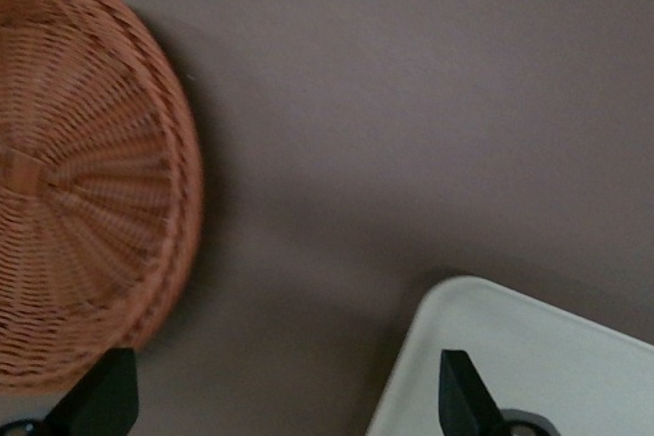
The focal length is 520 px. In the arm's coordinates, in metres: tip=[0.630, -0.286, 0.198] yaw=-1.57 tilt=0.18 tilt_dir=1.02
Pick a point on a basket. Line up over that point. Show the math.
Basket: pixel (21, 169)
Where the gripper would land: (354, 246)
Error right in the picture ≈ -0.240 m
Error up in the picture ≈ 0.055 m
Picture right, in the arm's axes = (cos(yaw), sin(yaw)) = (cos(-1.57), sin(-1.57)) = (0.001, -1.000)
Picture up, in the arm's axes = (-sin(yaw), cos(yaw)) = (1.000, 0.001)
Move = error right × picture right + error up × picture up = -0.240 × (0.001, -1.000) + 0.055 × (1.000, 0.001) = (0.055, 0.240) m
Goal = tip + move = (0.630, -0.286) + (0.055, 0.240) = (0.685, -0.046) m
Distance to move = √(0.055² + 0.240²) = 0.246 m
Already lined up (within 0.02 m)? 0.246 ≥ 0.02, so no
